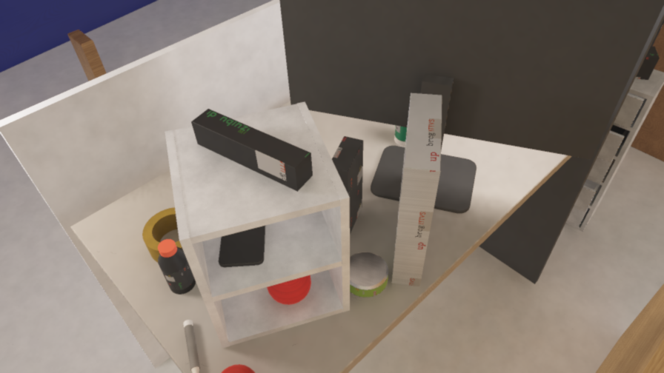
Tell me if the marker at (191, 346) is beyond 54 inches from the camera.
no
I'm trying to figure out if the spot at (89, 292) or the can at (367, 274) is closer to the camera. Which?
Of the can at (367, 274) and the spot at (89, 292), the one nearer the lens is the can at (367, 274).
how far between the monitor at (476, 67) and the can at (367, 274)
Measured point to point, the monitor at (476, 67) and the can at (367, 274) are 16.8 inches apart.
